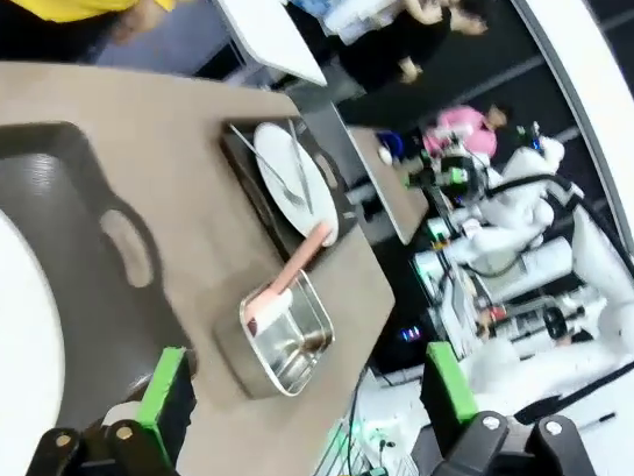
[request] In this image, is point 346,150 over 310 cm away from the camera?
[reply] No.
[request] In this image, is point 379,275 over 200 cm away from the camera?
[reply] No.
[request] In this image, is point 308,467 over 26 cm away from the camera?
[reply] Yes.
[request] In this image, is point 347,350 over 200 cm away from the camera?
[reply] No.
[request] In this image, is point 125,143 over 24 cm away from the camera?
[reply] Yes.
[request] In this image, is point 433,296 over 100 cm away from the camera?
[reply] Yes.
